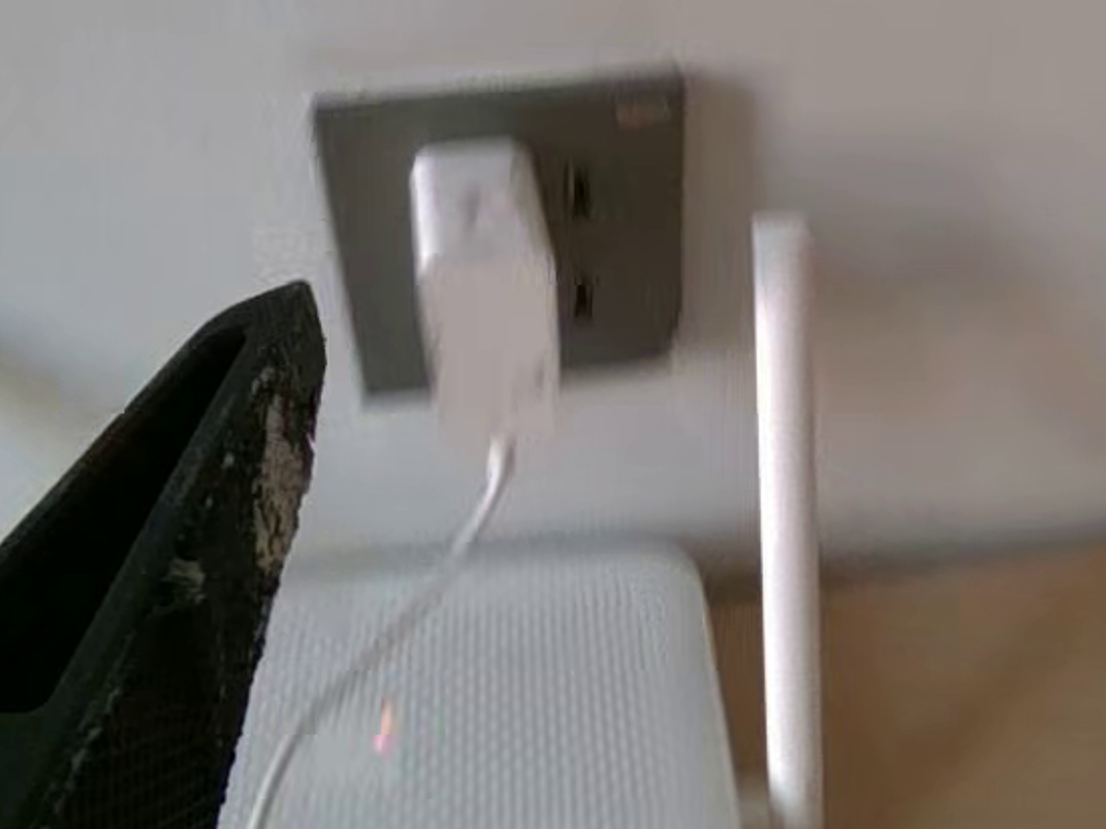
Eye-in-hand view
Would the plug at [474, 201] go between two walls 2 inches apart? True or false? true
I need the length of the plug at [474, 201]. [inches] 2.6 inches
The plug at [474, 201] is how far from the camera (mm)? 284 millimeters
